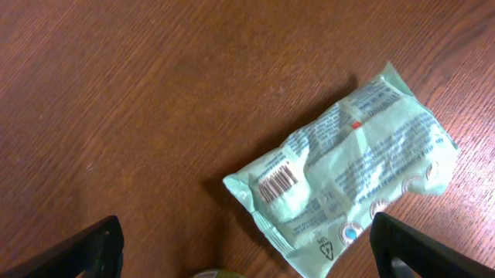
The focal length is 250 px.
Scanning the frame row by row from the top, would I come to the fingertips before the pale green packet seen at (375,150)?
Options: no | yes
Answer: no
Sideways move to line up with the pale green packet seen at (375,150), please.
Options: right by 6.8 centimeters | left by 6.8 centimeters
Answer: right by 6.8 centimeters
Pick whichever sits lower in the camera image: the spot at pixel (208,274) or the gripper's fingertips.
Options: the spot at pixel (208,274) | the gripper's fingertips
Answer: the spot at pixel (208,274)
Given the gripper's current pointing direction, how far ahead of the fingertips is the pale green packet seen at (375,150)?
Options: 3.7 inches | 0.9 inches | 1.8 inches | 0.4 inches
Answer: 1.8 inches
